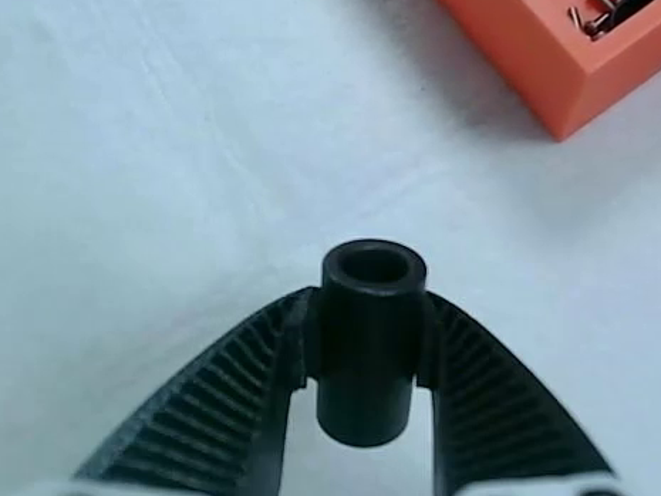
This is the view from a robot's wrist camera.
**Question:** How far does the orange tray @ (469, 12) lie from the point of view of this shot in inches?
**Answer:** About 7.0 in

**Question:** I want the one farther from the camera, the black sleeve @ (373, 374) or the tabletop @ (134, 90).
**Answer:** The tabletop

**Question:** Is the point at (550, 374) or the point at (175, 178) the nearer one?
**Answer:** The point at (550, 374)

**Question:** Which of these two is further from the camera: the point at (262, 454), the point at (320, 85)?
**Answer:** The point at (320, 85)

